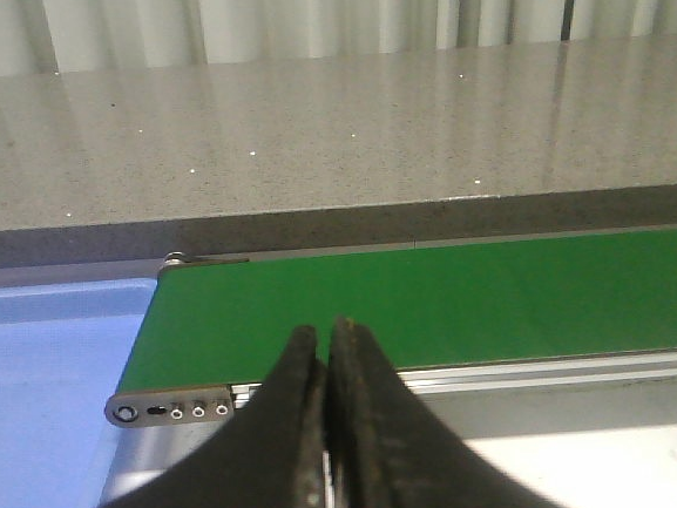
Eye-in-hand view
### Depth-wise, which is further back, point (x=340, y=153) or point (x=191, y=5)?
Point (x=191, y=5).

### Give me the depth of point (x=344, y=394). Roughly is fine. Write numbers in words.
Ten centimetres.

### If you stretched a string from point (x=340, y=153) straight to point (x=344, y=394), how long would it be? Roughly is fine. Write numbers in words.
Fifty-seven centimetres.

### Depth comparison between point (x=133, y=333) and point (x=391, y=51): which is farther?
Point (x=391, y=51).

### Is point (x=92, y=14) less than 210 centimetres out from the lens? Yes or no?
Yes.

